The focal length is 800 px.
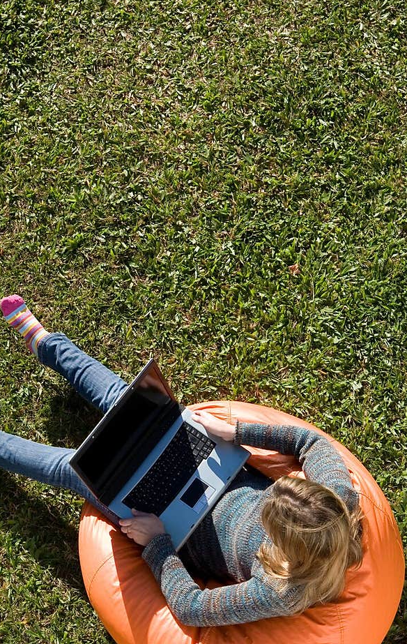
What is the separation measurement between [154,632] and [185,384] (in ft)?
4.74

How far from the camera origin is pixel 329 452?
355cm

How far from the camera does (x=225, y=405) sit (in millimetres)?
3962

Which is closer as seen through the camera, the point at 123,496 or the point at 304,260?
the point at 123,496

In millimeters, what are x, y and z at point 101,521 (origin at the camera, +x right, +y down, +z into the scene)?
(-483, 943, 3781)

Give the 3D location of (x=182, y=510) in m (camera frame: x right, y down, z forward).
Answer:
(-0.09, 0.86, 3.66)

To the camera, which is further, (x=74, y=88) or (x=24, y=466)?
(x=74, y=88)

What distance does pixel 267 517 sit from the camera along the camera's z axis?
9.85 feet

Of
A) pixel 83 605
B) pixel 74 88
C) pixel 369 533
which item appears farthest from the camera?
pixel 74 88

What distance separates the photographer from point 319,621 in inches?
132

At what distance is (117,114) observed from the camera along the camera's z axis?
494cm

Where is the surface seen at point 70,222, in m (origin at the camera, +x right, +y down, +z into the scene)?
(-0.78, -0.58, 4.77)

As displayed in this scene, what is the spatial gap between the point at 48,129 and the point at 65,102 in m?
0.20

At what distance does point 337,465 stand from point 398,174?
83.8 inches

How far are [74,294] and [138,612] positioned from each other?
1.90 metres

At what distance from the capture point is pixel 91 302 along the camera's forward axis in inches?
183

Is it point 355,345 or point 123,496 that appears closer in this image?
point 123,496

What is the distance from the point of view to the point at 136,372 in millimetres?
4580

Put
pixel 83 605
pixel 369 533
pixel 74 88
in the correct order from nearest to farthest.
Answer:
pixel 369 533, pixel 83 605, pixel 74 88

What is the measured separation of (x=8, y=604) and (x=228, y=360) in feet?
5.79

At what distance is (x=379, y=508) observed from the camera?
11.8ft

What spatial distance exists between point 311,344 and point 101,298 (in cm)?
124

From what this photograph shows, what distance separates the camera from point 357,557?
3332mm
